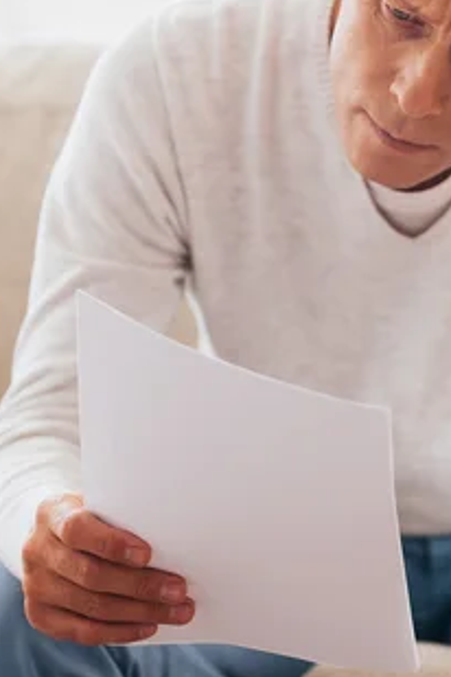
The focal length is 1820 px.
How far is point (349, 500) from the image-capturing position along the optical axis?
1.19 metres

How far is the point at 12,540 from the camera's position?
4.54 feet

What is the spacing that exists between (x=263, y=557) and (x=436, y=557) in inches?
15.9

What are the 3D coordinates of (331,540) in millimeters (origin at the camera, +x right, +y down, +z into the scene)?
(71, 135, 1219)

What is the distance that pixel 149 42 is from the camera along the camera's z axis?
156 centimetres

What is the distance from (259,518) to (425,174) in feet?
1.16

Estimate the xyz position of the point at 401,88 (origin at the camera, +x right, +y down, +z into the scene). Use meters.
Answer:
(0.13, -0.18, 1.32)

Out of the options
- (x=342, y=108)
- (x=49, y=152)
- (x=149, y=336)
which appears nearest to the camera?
(x=149, y=336)

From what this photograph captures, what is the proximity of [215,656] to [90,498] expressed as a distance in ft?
1.12

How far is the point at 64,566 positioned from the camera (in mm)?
1279

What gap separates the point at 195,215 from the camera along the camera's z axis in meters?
1.56

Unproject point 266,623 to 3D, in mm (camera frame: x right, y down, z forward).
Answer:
(29, 201, 1283)

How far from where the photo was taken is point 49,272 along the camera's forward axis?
4.97 ft

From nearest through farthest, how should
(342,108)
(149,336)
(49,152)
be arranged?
(149,336), (342,108), (49,152)

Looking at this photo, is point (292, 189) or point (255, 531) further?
point (292, 189)

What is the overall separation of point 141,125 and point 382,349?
0.28m

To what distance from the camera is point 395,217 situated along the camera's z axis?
5.05 feet

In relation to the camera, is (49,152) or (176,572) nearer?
(176,572)

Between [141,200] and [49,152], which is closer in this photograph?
[141,200]

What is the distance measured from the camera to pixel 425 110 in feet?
4.36

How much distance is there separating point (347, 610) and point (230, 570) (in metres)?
0.08

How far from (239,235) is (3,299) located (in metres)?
0.48

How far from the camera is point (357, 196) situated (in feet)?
5.03
